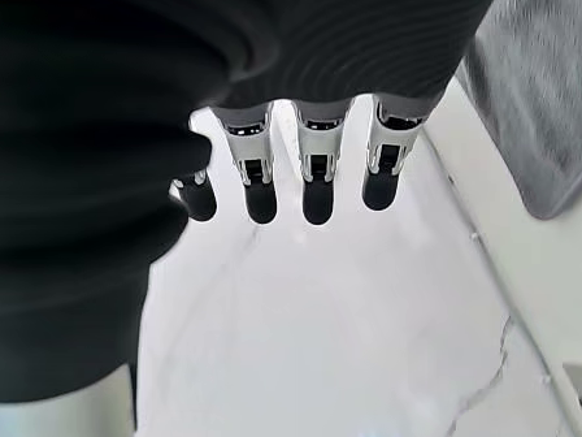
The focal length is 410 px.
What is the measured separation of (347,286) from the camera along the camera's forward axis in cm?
62.8

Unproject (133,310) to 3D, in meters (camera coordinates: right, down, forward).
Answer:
(-0.027, 0.016, 0.070)

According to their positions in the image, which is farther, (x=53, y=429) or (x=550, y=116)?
(x=550, y=116)

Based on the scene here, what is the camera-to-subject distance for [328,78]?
0.093 m

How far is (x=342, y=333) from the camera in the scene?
60.3cm

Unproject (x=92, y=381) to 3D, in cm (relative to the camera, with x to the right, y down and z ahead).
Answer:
(-3.3, 2.7, 6.6)

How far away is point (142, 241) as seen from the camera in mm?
67

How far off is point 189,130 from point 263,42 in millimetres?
21

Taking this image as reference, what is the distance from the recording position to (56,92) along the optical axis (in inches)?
2.10

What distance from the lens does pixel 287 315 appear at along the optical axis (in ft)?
2.031

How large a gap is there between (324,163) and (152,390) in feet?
1.841

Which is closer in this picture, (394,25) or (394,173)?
(394,25)

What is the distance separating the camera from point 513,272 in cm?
59.4

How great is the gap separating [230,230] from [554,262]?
18.16 inches

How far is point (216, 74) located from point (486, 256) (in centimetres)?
61.2

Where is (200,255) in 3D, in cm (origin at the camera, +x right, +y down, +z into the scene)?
(-14.9, 6.2, 67.8)

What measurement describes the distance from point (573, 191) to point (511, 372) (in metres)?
0.333

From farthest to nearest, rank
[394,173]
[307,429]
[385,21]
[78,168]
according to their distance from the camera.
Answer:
1. [307,429]
2. [394,173]
3. [385,21]
4. [78,168]

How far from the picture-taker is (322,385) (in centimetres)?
57.4

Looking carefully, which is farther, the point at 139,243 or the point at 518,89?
the point at 518,89

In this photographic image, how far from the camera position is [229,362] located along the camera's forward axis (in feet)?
1.961

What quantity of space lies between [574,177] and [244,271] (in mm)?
462

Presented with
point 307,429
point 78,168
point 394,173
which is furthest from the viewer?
point 307,429
